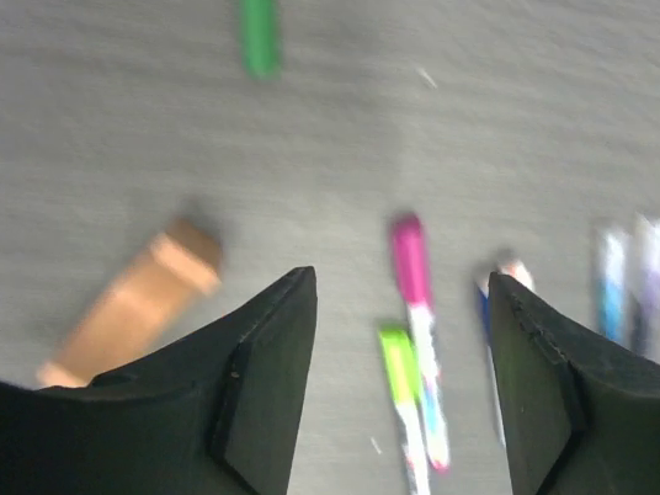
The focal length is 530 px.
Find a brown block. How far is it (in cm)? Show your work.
Position in the image: (171, 275)
Opposite edges: (106, 290), (154, 338)
Span in the image = √((154 − 106)² + (338 − 290)²) = 68 px
Physical span ≈ 2.7 cm
Distance from the camera = focal length × physical span / span in the image = 530 × 2.7 / 68 = 21.0 cm
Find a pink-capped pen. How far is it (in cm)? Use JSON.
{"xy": [406, 237], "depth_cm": 23.0}
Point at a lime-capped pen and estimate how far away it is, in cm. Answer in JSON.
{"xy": [399, 355], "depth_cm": 25.0}
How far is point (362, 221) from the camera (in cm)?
23.3
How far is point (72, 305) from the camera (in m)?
0.215
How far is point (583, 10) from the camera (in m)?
0.225
